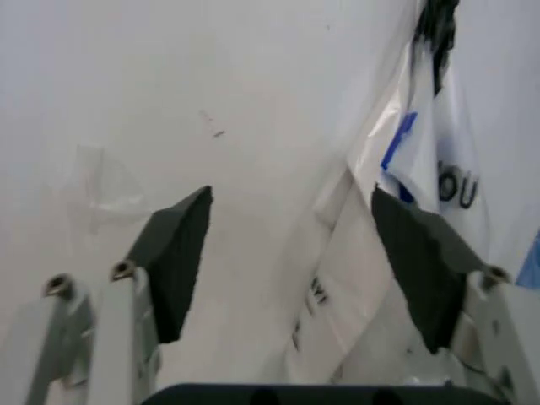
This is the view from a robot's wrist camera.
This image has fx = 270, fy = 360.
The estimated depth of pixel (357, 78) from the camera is 34.3 centimetres.
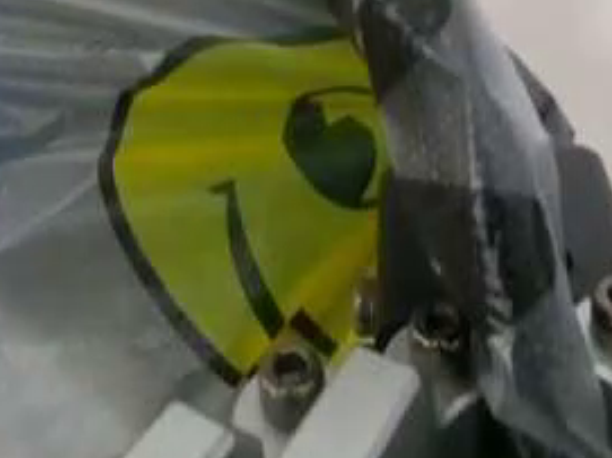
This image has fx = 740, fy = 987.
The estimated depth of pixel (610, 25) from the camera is 40.9 centimetres.
